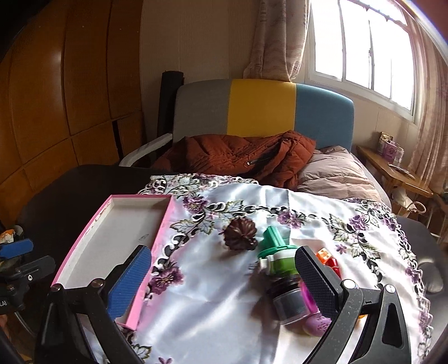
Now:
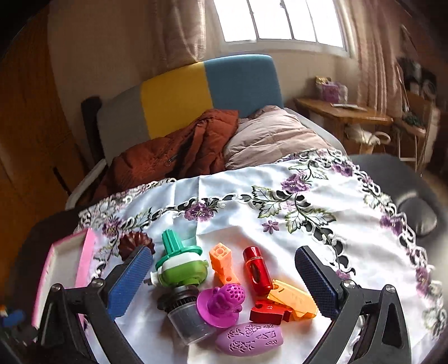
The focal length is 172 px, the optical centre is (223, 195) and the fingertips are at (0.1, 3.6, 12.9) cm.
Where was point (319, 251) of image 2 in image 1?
[369, 275]
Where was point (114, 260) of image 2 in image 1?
[204, 237]
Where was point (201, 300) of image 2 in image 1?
[303, 288]
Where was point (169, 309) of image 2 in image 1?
[281, 291]
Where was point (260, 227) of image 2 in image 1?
[335, 247]
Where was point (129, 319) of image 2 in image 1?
[219, 297]
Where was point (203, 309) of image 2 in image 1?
[305, 295]
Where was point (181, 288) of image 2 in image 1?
[293, 276]
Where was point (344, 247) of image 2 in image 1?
[382, 278]
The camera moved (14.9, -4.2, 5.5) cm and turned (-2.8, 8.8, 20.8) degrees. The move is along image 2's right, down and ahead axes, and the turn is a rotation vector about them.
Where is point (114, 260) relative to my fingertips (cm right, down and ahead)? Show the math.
In image 1: (204, 237)
Lens distortion: too large to triangulate
Depth: about 26.1 cm
Right of the camera: about -20.4 cm
Down from the camera: about 12.3 cm
From the fingertips = (right, down, depth) - fingertips = (-20.4, 12.3, 26.1) - (0.1, 3.6, 12.9) = (-20.5, 8.7, 13.2) cm
Is that point where the fingertips would close? no
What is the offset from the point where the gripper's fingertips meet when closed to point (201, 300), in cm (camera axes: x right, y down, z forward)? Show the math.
In image 1: (303, 288)
Lens distortion: too large to triangulate
Depth: about 17.4 cm
Right of the camera: about -2.5 cm
Down from the camera: about 12.3 cm
From the fingertips = (right, down, depth) - fingertips = (-2.5, 12.3, 17.4) - (0.1, 3.6, 12.9) = (-2.6, 8.7, 4.5) cm
Is that point where the fingertips would close? no
